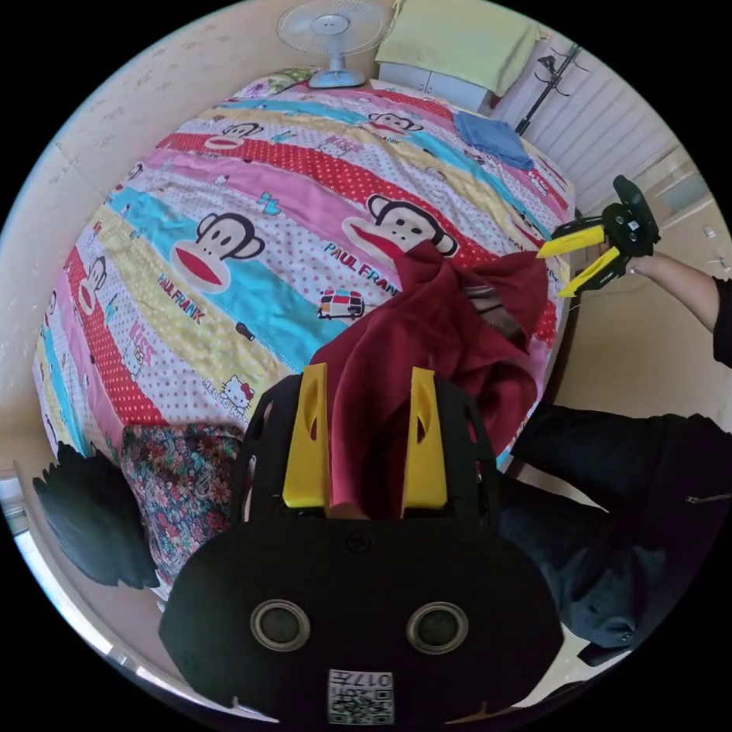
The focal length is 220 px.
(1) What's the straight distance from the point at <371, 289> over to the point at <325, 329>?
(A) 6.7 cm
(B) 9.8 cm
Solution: B
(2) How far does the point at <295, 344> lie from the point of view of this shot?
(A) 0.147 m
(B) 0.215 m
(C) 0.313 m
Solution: C
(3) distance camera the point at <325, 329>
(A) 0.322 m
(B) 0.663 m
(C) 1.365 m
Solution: A
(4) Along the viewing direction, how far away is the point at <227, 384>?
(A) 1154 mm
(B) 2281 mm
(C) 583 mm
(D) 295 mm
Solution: D
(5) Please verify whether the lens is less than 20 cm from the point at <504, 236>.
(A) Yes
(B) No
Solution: B
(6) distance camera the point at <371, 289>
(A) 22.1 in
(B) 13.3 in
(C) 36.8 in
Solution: B
